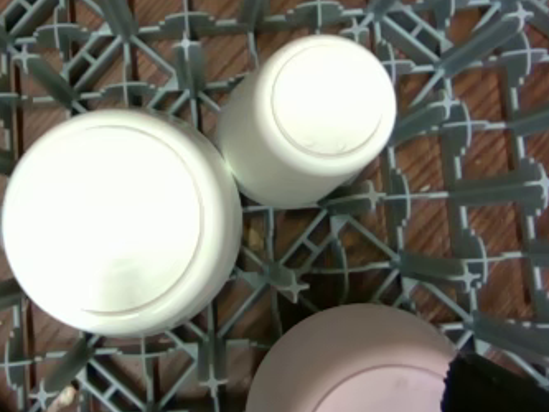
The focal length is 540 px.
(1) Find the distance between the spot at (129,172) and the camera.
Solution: About 225 mm.
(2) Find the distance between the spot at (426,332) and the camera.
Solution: About 263 mm.
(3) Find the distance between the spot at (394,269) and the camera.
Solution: About 323 mm.
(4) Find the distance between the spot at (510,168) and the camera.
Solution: About 343 mm.
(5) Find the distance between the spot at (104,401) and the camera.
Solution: About 298 mm.
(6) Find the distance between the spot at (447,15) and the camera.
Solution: About 320 mm.
